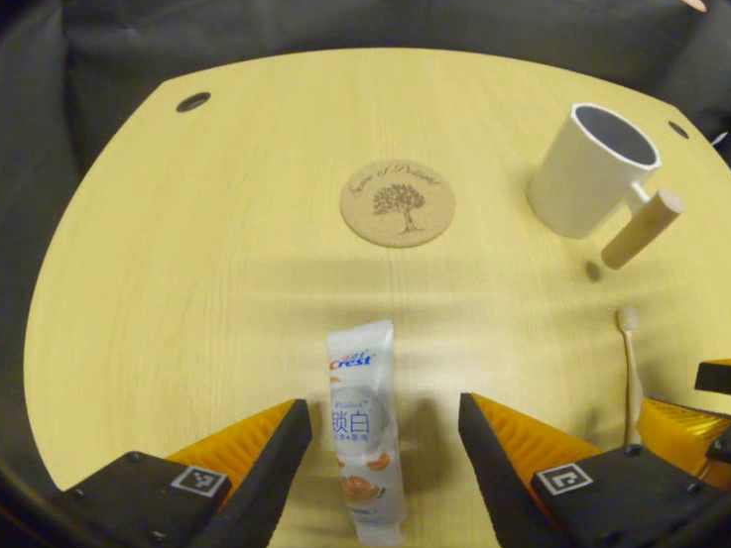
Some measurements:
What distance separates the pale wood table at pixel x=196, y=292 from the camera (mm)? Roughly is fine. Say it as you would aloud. two hundred twenty-three millimetres
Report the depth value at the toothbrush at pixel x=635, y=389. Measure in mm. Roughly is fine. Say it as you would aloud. one hundred sixty-three millimetres
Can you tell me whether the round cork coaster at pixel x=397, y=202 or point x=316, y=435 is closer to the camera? point x=316, y=435
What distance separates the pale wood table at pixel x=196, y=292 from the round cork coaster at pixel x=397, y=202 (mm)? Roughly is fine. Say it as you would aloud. one hundred eighty-four millimetres
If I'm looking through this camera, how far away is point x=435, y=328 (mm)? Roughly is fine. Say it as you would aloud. two hundred seven millimetres
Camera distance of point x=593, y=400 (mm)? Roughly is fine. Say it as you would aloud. one hundred seventy-two millimetres
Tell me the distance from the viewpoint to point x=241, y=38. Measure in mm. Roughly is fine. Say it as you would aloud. four hundred eighty-two millimetres
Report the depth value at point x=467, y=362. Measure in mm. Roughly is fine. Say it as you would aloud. one hundred ninety-four millimetres
